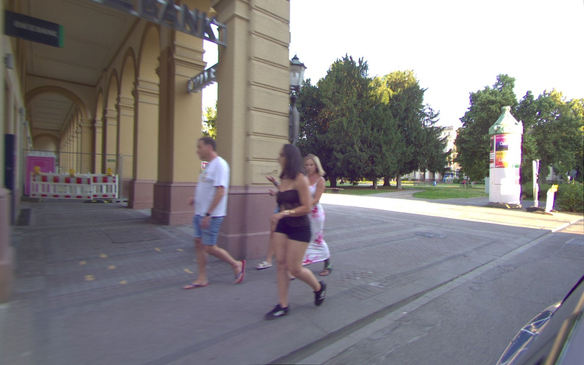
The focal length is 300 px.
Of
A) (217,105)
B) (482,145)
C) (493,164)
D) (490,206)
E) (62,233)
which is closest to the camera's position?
(217,105)

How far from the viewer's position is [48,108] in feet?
86.2

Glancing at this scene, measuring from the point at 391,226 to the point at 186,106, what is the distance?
6655mm

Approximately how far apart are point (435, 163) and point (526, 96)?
1093 cm

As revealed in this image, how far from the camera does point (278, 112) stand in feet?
17.9

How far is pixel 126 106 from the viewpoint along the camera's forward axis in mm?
13415

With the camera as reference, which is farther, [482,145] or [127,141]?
[482,145]

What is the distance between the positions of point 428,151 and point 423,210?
77.0 feet

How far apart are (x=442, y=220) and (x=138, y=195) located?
1059 centimetres

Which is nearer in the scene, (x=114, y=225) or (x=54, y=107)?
(x=114, y=225)

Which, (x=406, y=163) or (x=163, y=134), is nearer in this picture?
(x=163, y=134)

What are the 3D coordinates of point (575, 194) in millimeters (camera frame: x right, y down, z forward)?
(14525, 752, 15241)

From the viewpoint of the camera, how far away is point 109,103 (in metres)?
15.8

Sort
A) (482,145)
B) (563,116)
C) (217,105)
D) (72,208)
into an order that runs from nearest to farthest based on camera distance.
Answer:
(217,105) < (72,208) < (482,145) < (563,116)

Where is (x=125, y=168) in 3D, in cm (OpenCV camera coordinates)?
(-729, -43, 1350)

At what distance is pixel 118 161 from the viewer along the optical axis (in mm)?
13351

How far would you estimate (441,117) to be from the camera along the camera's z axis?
119 ft

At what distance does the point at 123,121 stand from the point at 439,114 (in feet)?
109

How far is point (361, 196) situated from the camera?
67.3 feet

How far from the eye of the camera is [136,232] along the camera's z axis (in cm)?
653

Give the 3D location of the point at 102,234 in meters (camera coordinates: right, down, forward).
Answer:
(-3.80, 1.10, 6.19)

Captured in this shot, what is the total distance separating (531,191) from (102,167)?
99.2 feet

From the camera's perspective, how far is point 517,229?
347 inches
